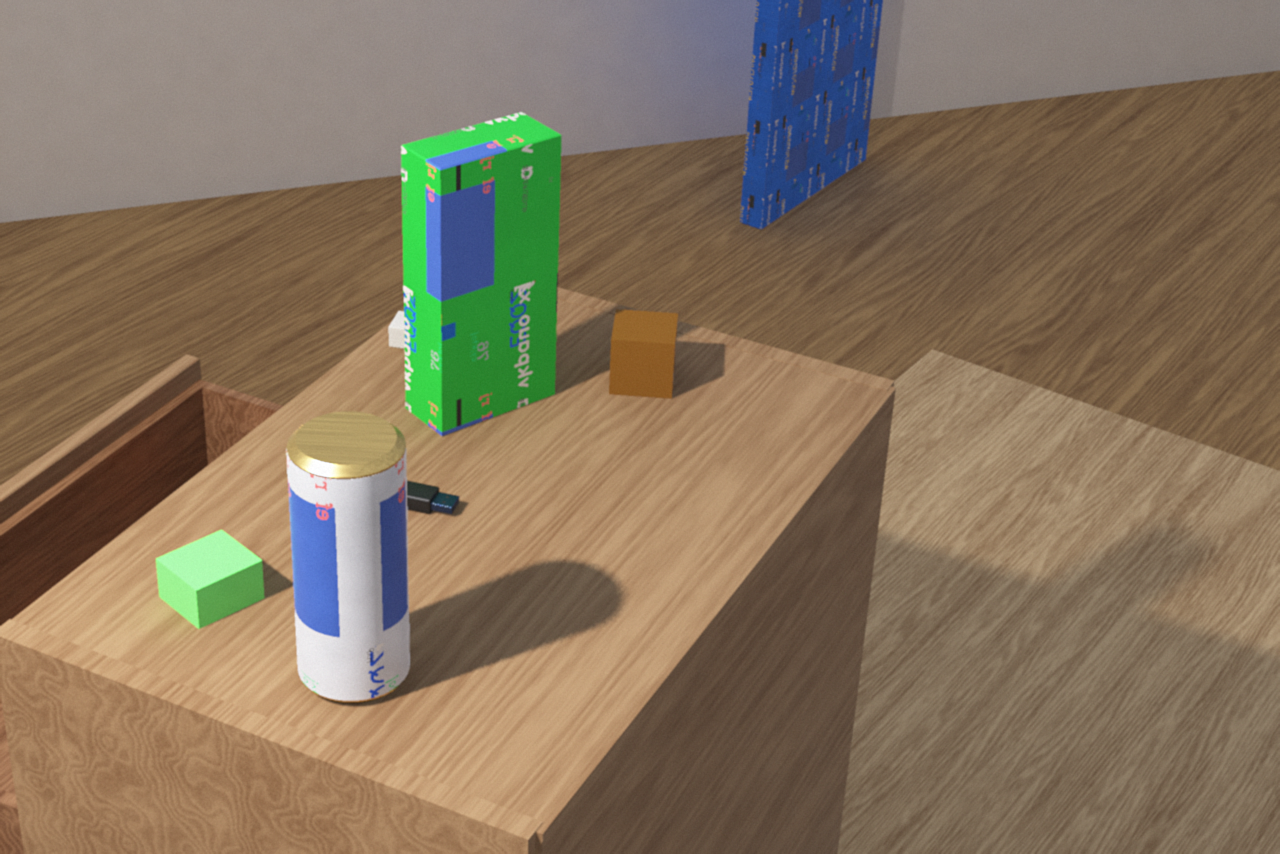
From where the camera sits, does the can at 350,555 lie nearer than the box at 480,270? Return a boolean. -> true
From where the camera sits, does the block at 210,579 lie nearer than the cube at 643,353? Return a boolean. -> true
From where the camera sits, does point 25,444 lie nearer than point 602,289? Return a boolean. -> true
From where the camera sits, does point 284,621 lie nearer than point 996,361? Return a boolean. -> true
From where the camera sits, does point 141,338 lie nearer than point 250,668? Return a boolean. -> false
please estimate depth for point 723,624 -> 42.8 inches
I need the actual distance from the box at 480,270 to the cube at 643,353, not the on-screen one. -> 4.8 inches
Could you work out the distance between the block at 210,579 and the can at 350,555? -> 4.8 inches
